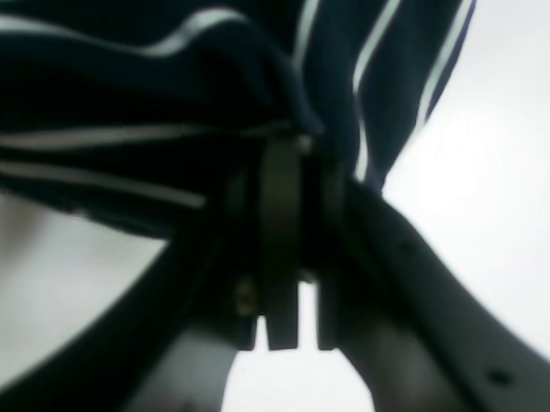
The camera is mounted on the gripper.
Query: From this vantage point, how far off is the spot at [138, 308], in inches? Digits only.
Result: 2.8
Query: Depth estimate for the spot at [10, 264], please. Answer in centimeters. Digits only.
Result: 15.7
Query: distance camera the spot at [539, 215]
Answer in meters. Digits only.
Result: 0.204
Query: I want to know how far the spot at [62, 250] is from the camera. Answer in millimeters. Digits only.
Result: 160
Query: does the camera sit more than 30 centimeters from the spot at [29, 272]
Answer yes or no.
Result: no
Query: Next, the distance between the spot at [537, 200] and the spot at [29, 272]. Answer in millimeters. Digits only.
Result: 189
